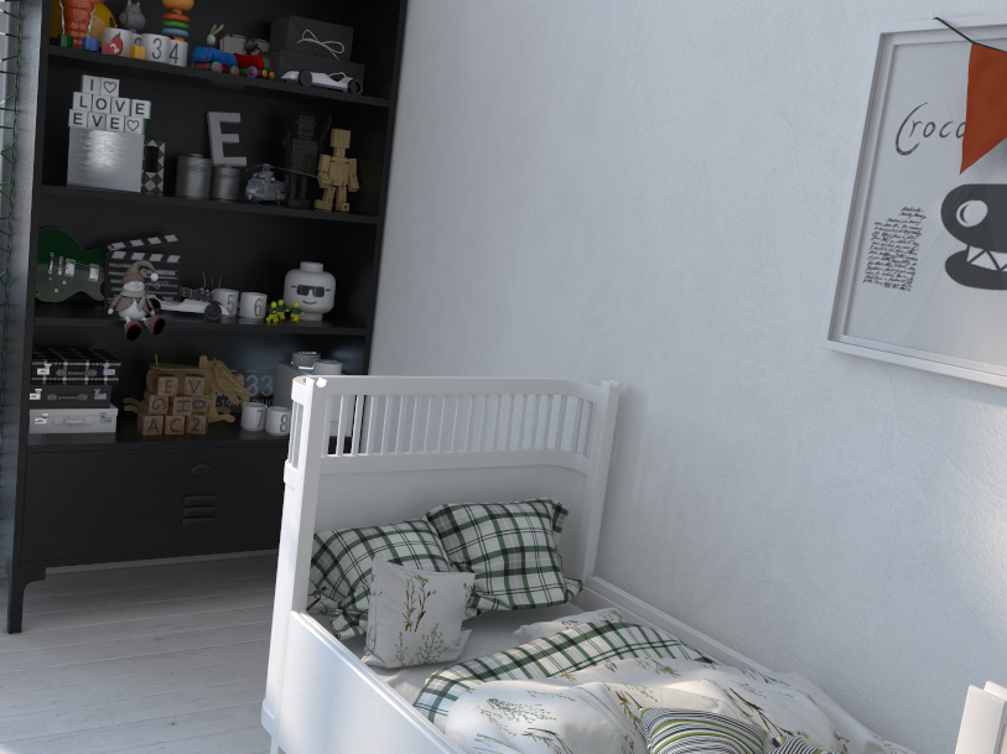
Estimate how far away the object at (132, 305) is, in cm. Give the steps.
Edge pixels: (134, 261), (134, 340)
Real size ≈ 18.9 cm
Size in the image = 340 - 261 = 79 px
Focal length ≈ 1100 px
Distance from the camera = focal length * real size / size in the image = 1100 * 18.9 / 79 = 263.2 cm
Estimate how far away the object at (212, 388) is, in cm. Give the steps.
Edge pixels: (124, 406), (250, 398)
Real size ≈ 34.6 cm
Size in the image = sqrt((250 - 124)^2 + (406 - 398)^2) = 126 px
Distance from the camera = focal length * real size / size in the image = 1100 * 34.6 / 126 = 302.1 cm
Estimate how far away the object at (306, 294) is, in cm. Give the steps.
Edge pixels: (309, 261), (309, 320)
Real size ≈ 16.4 cm
Size in the image = 320 - 261 = 59 px
Distance from the camera = focal length * real size / size in the image = 1100 * 16.4 / 59 = 305.8 cm
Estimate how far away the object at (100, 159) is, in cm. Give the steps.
Edge pixels: (68, 156), (142, 163)
Real size ≈ 17.9 cm
Size in the image = sqrt((142 - 68)^2 + (163 - 156)^2) = 74 px
Distance from the camera = focal length * real size / size in the image = 1100 * 17.9 / 74 = 266.1 cm
